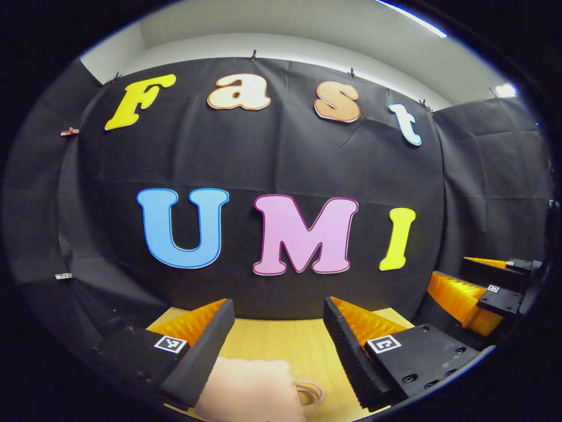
Operator: From where this photo was taken, how far away is the spot at <250, 102>?
Robot: 0.500 meters
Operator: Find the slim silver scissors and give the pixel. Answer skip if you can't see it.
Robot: skip
Operator: Depth estimate for the black cloth wall at <280, 163>, please. Answer skip if you can't see it.
Robot: 0.525 meters
Operator: what depth is the spot at <431, 221> at
Robot: 0.539 meters
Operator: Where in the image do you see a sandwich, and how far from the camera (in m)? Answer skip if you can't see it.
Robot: skip
